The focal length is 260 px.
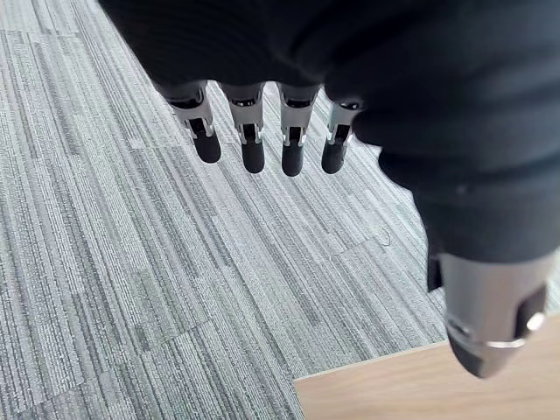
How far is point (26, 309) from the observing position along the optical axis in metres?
0.413

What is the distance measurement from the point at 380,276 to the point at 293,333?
38.5 centimetres

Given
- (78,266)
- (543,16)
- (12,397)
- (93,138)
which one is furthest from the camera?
(93,138)

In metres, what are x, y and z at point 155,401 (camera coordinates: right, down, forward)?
(-0.214, 0.297, 0.427)

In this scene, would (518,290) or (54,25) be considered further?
(54,25)

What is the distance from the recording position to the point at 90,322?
443mm

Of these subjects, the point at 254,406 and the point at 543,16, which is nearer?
the point at 543,16

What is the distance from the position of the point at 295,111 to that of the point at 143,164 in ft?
2.182

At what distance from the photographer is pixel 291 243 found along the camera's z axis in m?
0.750

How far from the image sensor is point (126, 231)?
1.817 ft

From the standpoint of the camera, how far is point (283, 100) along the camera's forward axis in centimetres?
11.2

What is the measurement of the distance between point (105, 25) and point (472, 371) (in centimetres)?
127.9

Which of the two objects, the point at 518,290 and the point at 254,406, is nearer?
the point at 518,290

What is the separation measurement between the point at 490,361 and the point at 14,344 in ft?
1.888

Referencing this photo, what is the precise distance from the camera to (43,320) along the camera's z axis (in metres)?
0.415

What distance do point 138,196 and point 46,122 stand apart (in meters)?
0.272

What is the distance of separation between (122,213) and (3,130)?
0.978ft

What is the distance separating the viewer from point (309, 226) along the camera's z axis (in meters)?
0.823

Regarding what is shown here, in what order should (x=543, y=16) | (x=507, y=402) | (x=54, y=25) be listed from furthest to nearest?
(x=54, y=25) → (x=507, y=402) → (x=543, y=16)

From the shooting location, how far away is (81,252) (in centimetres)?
49.4

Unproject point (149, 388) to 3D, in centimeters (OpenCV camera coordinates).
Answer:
(-22.6, 28.0, 43.2)

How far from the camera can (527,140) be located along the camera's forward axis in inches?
1.46

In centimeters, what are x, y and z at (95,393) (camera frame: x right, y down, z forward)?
(-29.2, 26.7, 39.9)
